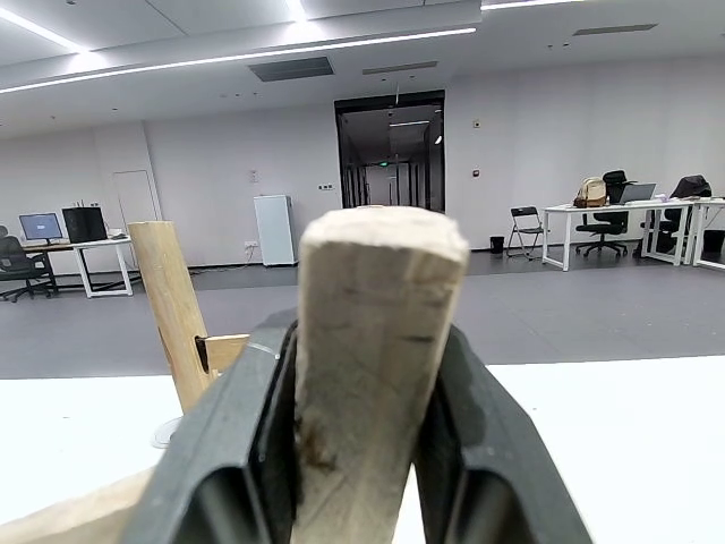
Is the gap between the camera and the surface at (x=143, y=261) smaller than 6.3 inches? no
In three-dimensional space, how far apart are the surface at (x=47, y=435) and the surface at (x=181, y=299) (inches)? around 9.1 inches
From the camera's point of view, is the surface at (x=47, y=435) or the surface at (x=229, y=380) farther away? the surface at (x=47, y=435)
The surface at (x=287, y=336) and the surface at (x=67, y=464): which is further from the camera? the surface at (x=67, y=464)
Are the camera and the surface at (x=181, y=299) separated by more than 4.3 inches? yes
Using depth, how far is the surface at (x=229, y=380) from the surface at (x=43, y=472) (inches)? around 14.2 inches
